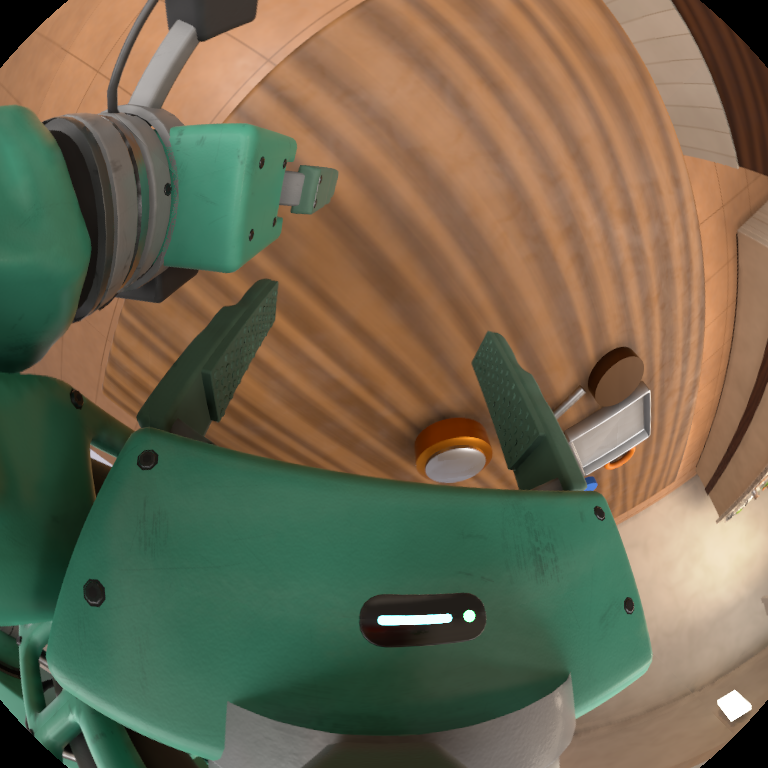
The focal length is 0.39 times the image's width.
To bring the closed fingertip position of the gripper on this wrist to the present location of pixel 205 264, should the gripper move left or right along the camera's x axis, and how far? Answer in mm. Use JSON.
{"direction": "left", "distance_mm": 55}

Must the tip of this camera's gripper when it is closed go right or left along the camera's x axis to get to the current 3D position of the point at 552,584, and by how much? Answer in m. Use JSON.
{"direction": "right", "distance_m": 0.031}

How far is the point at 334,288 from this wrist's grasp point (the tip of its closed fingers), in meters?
0.178

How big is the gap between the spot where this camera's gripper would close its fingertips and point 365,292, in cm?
17.4

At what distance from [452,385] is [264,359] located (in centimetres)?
24.5

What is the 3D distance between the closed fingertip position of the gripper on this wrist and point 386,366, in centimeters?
22.3

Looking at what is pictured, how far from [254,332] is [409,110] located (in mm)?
240

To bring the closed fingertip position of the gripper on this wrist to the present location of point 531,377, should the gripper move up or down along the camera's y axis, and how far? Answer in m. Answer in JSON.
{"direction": "down", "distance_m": 0.027}

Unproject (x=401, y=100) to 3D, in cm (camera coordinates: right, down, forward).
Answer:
(1.5, -24.5, 17.6)

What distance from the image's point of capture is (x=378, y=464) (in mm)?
502

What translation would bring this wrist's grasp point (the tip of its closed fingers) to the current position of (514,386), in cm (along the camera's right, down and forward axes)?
(5.4, 3.1, -3.0)

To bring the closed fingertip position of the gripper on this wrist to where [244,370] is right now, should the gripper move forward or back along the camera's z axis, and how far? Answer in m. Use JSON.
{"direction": "back", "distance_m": 0.038}

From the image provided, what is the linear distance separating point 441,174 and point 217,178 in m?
0.233

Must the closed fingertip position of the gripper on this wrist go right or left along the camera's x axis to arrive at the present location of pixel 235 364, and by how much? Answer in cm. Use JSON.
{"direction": "left", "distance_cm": 5.0}

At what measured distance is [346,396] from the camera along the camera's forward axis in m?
0.397

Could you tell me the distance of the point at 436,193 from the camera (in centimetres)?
23.6

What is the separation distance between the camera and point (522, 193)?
22.9cm

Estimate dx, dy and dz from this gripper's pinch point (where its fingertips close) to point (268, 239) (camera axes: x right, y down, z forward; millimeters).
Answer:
(-44, -26, -42)

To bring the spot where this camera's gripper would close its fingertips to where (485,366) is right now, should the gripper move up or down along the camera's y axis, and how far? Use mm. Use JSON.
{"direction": "down", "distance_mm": 21}

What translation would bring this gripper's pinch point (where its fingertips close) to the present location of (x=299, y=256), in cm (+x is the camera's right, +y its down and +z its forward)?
(-8.4, -9.8, 13.0)
